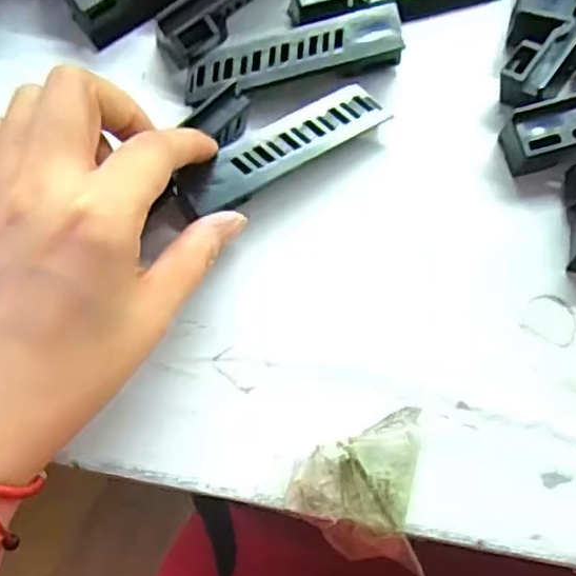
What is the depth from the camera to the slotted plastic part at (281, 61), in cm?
30.0
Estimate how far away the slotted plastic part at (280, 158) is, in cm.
29.0
